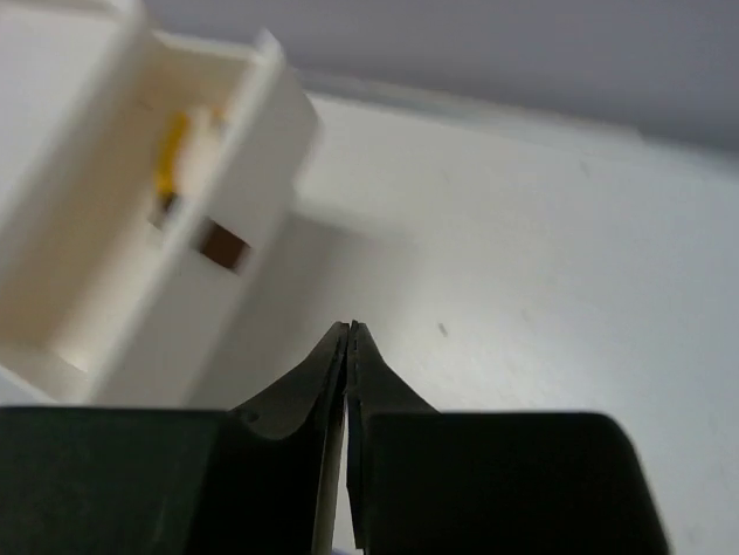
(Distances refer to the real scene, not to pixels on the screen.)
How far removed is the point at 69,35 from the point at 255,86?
0.20 m

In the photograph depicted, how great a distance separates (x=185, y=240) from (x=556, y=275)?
1.052 ft

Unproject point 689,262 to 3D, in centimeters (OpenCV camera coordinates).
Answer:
(27.7, -1.3, 39.2)

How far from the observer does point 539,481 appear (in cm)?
3.1

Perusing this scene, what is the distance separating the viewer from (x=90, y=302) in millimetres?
332

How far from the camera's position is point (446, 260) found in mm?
458

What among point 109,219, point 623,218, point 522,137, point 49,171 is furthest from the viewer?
point 522,137

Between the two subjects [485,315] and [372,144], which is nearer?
[485,315]

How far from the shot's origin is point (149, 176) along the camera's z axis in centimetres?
34.5

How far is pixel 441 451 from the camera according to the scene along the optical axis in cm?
3.2

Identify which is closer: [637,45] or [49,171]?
[49,171]

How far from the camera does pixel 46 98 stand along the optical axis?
0.34 m

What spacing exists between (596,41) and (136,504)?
448mm

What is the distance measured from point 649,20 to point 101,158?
0.41 m

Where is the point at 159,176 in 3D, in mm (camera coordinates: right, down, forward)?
(-161, -78, 350)

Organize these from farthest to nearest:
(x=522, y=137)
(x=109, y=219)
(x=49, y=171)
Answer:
1. (x=522, y=137)
2. (x=109, y=219)
3. (x=49, y=171)

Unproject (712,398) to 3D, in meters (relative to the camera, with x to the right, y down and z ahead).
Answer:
(0.267, 0.094, 0.351)

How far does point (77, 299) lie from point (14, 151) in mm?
114

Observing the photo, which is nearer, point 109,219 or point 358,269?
point 109,219

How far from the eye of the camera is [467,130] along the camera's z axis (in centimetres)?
50.9

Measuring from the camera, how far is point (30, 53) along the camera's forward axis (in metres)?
0.37

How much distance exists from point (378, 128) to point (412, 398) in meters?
0.50

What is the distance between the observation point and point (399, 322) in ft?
1.47
